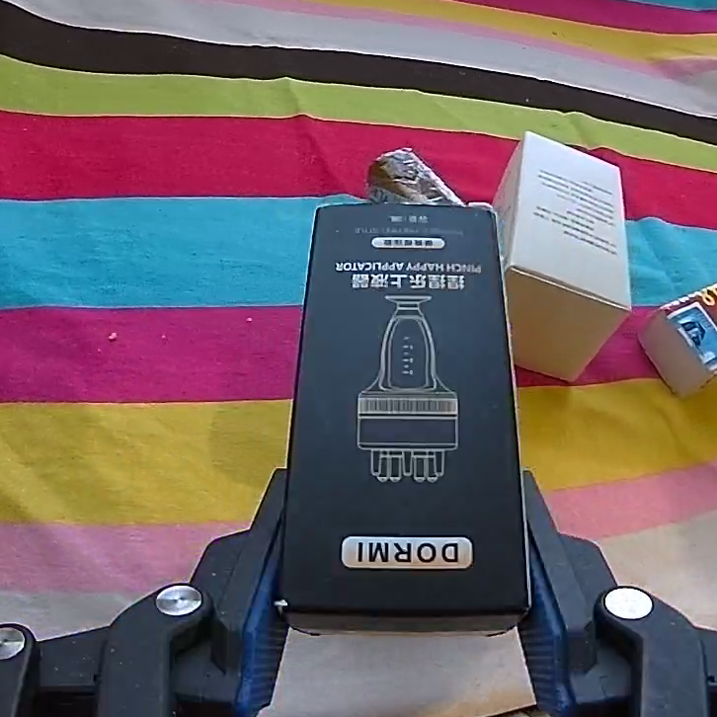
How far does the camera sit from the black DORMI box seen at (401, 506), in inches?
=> 3.6 in
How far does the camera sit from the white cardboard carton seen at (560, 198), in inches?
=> 9.5 in
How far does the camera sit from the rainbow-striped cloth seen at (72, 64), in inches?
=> 11.6 in
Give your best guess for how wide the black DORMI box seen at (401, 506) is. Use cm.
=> 3.7 cm
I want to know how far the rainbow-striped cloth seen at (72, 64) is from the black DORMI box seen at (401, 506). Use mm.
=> 333 mm
